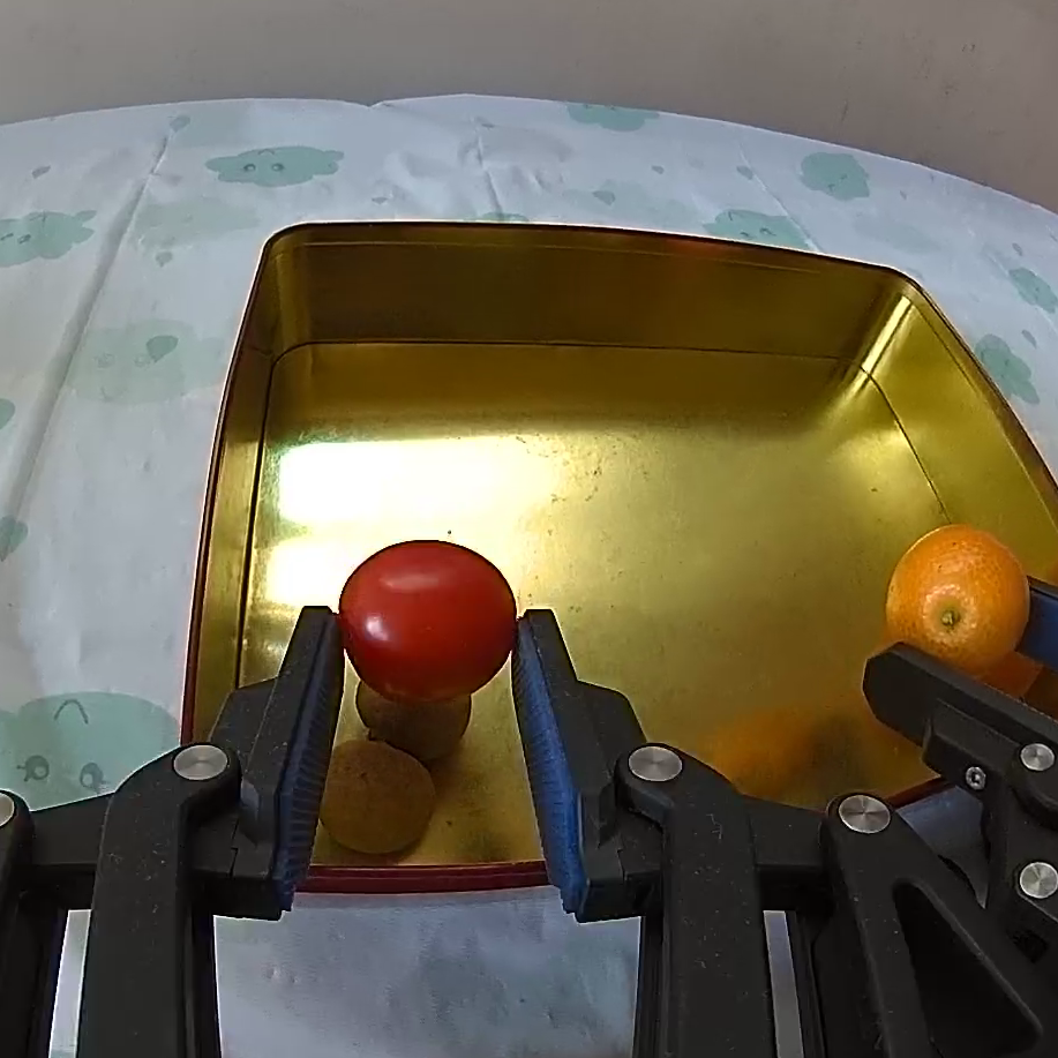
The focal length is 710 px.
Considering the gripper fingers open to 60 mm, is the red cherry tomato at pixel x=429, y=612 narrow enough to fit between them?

Yes

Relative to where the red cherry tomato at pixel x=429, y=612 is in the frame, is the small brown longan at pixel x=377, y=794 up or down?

Down

